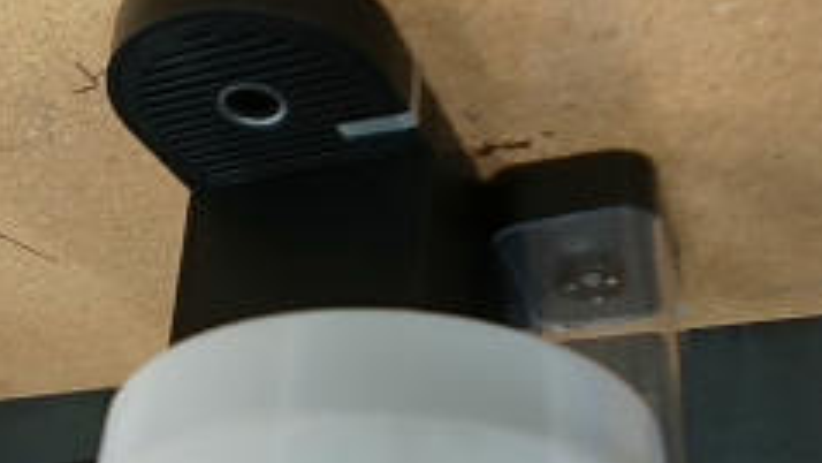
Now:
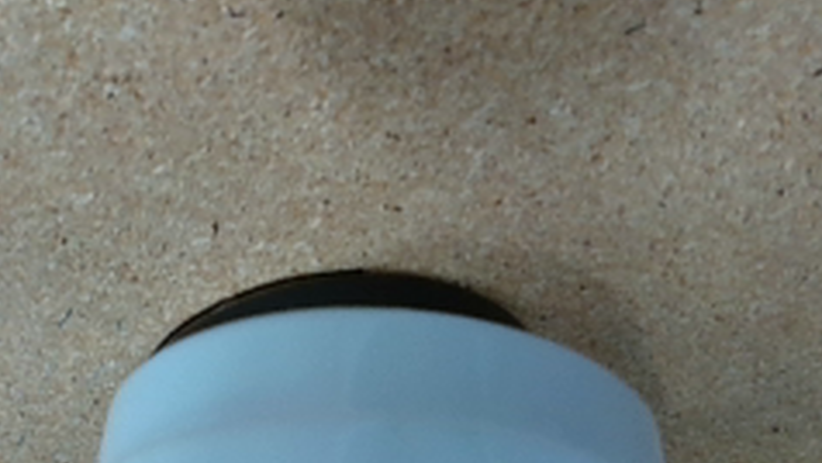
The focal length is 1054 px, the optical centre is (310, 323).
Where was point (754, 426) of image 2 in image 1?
[554, 103]
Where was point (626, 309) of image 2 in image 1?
out of view
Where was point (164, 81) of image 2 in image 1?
out of view
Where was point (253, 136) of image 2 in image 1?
out of view
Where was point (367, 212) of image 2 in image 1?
out of view
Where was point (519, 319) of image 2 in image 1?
out of view
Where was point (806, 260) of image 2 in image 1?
out of view
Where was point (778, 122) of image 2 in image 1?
out of view
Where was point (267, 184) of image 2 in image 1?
out of view
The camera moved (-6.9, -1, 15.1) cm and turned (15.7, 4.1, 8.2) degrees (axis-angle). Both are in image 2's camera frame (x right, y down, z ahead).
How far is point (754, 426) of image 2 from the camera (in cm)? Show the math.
Same point in image 1: (554, 103)
Lens distortion: small
With the camera's turn undone = (554, 103) rotated by (-15.7, -4.1, -8.2) degrees = (459, 369)
Shift in x = 459 - 754 = -295 px
Pixels from centre = 459 - 310 = 149 px
Depth = (focal length · move right - pixels from centre · move ahead) / shift = (1054 · (-6.9) - 149 · 15.1) / (-295) = (-7272.6 - 2249.9) / (-295) = -9522.5 / (-295) = 32.3 cm
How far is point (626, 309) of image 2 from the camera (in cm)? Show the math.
Same point in image 1: out of view, so can't triangulate
Estimated depth ≈ 27.6 cm
